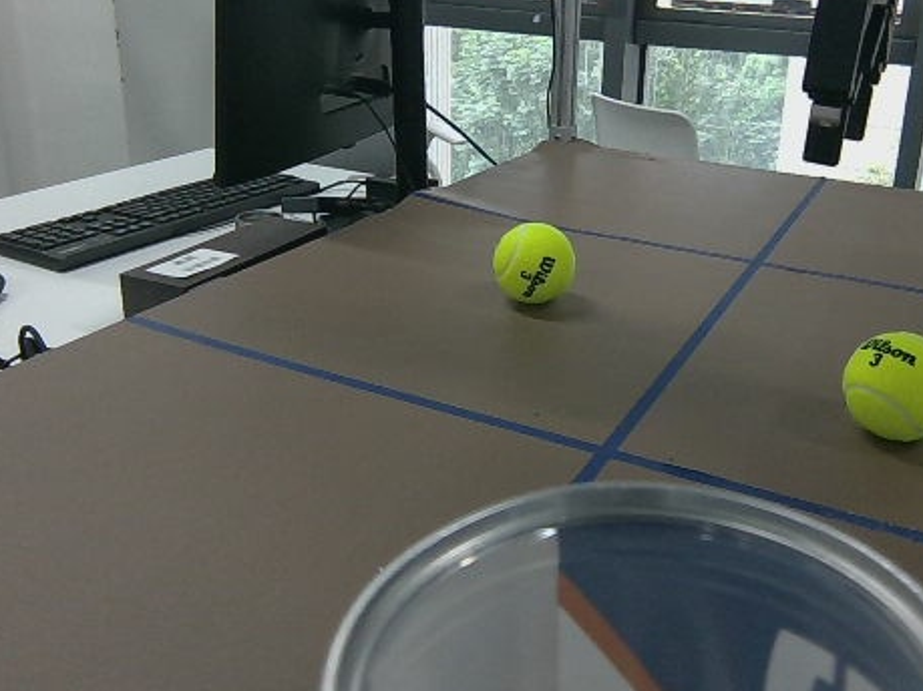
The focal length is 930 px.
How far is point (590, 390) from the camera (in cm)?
64.1
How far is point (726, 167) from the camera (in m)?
1.28
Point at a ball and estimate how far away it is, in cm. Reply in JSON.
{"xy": [897, 380], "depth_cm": 56.6}
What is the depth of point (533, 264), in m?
0.75
